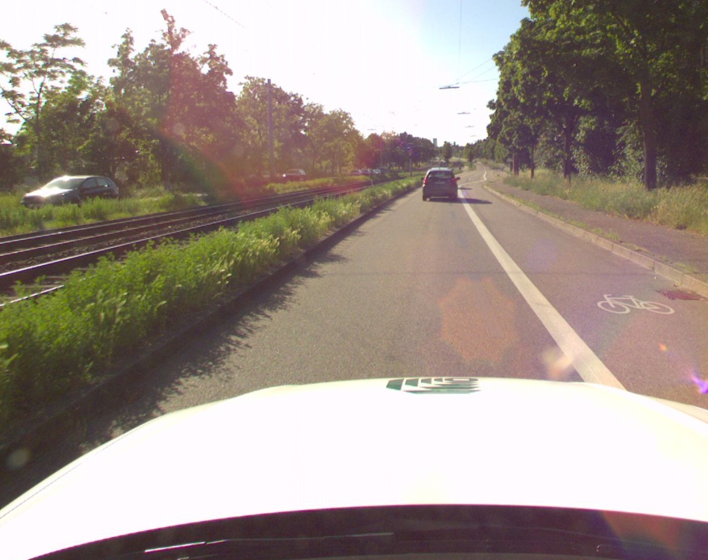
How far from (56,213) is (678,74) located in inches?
690

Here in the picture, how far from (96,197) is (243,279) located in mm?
13001

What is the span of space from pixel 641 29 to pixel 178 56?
3021 cm

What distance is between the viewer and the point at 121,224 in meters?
17.1

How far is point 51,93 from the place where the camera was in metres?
45.9

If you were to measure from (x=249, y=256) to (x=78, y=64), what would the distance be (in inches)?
1719

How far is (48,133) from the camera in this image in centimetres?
4091

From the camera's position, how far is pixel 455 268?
27.5ft

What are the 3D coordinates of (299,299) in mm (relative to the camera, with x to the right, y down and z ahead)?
(-599, 194, 6861)

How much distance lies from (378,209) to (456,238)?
29.6ft

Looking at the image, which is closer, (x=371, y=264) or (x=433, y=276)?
(x=433, y=276)

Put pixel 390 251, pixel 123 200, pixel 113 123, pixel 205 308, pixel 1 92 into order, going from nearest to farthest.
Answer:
pixel 205 308 → pixel 390 251 → pixel 123 200 → pixel 113 123 → pixel 1 92

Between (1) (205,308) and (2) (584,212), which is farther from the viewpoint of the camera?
(2) (584,212)

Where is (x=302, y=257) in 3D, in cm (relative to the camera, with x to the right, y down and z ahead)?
(-80, -40, 957)

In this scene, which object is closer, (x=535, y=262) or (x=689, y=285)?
(x=689, y=285)

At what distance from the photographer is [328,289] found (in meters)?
7.26

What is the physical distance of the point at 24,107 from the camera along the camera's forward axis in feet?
149

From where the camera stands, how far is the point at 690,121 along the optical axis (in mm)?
21842

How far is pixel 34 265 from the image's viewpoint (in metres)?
9.23

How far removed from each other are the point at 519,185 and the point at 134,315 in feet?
117

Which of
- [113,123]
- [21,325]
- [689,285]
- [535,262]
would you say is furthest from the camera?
[113,123]

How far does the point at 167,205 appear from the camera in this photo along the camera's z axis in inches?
876

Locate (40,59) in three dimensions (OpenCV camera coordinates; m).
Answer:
(-23.55, -16.58, 43.28)
